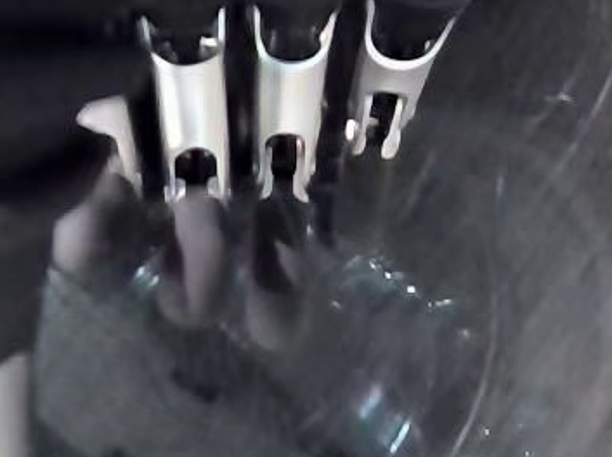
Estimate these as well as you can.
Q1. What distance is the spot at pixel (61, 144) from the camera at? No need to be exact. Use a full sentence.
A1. The spot at pixel (61, 144) lies at roughly 6 centimetres from the camera.

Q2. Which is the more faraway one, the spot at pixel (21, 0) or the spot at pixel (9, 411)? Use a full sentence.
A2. Of the spot at pixel (21, 0) and the spot at pixel (9, 411), the one sitting further away is the spot at pixel (9, 411).

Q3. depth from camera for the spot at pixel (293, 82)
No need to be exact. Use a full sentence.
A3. The spot at pixel (293, 82) lies at roughly 10 centimetres from the camera.

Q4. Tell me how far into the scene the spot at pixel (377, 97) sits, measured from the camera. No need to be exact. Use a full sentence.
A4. The camera sees the spot at pixel (377, 97) at a depth of 12 centimetres.

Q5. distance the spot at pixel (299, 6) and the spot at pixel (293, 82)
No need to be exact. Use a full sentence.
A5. The Euclidean distance from the spot at pixel (299, 6) to the spot at pixel (293, 82) measures 3 centimetres.

